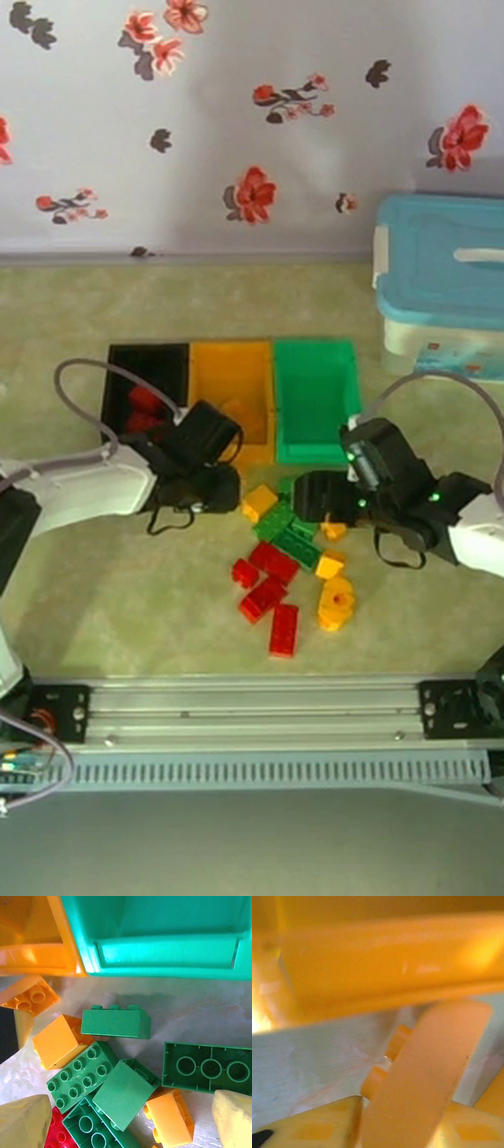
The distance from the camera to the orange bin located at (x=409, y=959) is 60 millimeters.
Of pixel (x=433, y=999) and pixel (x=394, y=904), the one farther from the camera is pixel (x=394, y=904).
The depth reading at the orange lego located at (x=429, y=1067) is 68 millimeters.
